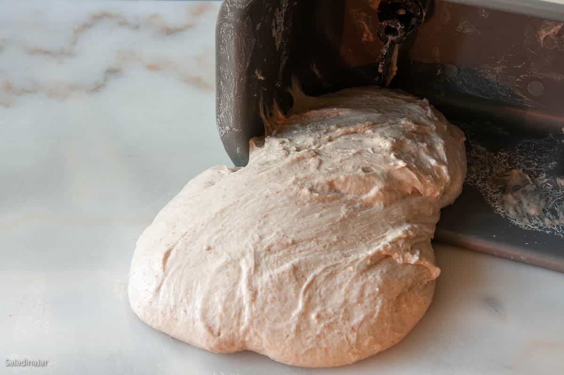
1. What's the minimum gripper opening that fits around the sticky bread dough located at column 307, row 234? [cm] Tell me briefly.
12.5 centimeters wide.
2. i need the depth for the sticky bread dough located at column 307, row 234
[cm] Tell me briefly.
About 45.2 centimeters.
